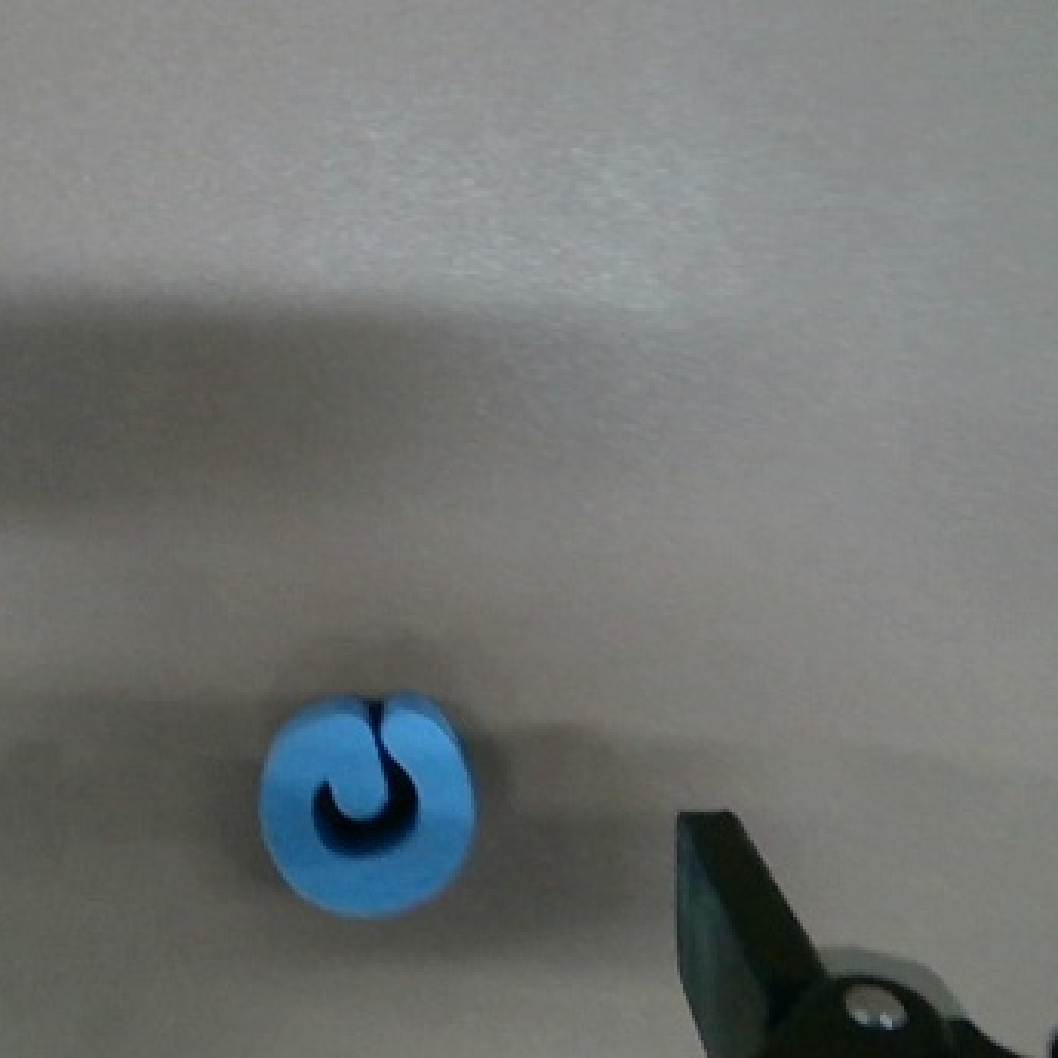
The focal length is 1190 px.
- Check whether the round blue letter measures more than 10 millimetres from side to side. Write 1 for yes and 0 for no.
- 1
- Can you tell how far the round blue letter is from the camera?
- 175 millimetres
